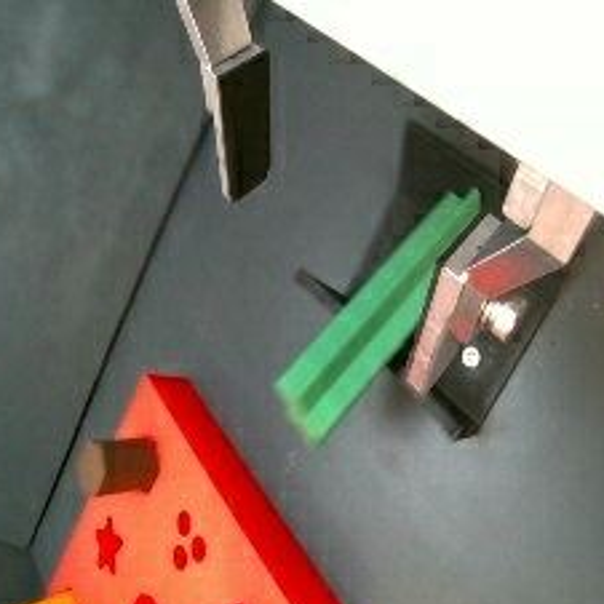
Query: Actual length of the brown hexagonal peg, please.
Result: 57 mm
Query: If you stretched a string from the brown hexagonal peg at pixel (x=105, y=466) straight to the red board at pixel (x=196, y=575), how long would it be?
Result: 92 mm
